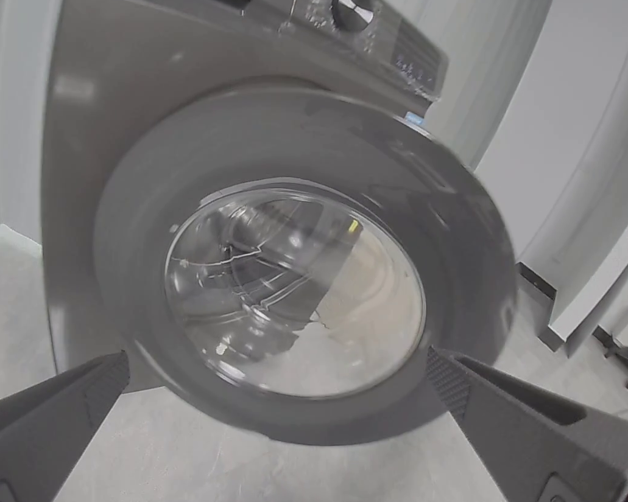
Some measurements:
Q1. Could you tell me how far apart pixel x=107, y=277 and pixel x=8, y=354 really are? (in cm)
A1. It's about 49.1 centimetres.

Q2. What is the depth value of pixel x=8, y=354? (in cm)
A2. About 49.9 centimetres.

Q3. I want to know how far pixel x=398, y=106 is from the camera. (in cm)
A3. Maybe 49.2 centimetres.

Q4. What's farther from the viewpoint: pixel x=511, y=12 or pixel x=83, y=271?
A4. I'd go with pixel x=511, y=12.

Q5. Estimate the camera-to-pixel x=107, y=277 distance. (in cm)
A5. It's roughly 33.7 centimetres from the lens.

